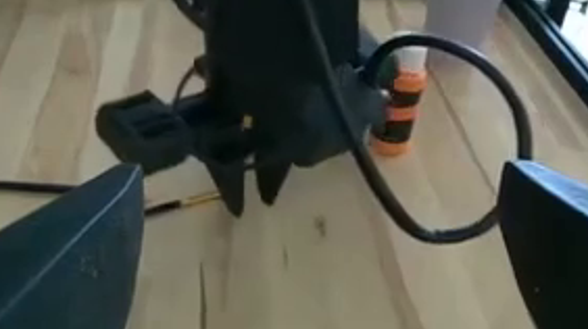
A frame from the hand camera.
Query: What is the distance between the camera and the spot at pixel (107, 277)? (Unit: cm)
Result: approx. 8.5cm
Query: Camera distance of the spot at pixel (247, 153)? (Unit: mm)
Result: approx. 383mm
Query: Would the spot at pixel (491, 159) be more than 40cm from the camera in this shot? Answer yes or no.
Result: yes
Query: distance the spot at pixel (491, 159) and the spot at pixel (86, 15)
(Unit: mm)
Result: approx. 414mm
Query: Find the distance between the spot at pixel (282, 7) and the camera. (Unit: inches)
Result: approx. 10.6in
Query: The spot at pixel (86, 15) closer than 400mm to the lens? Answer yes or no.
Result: no
